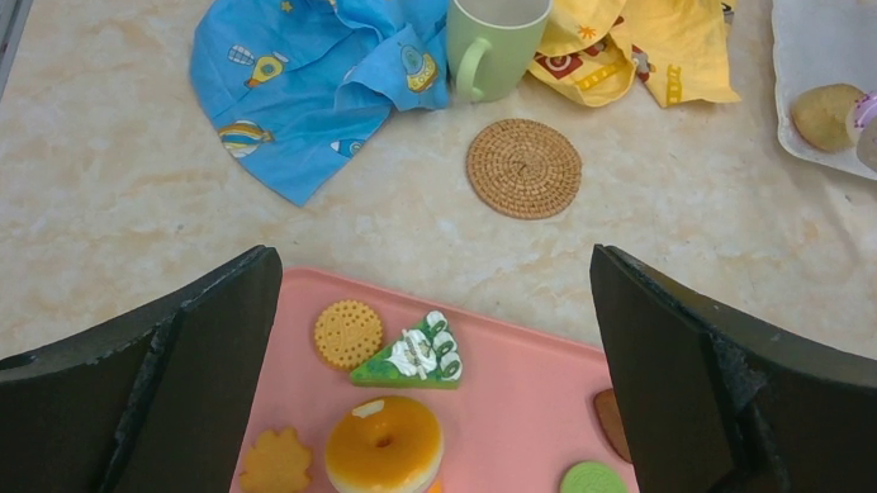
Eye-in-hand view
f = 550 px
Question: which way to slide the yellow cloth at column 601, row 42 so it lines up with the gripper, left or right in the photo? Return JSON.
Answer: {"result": "left"}

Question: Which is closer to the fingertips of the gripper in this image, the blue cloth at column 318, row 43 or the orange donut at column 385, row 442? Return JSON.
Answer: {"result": "orange donut"}

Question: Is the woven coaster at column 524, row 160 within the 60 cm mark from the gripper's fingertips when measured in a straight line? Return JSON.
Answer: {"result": true}

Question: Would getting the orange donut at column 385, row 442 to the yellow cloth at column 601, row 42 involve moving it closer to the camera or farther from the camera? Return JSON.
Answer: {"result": "farther"}

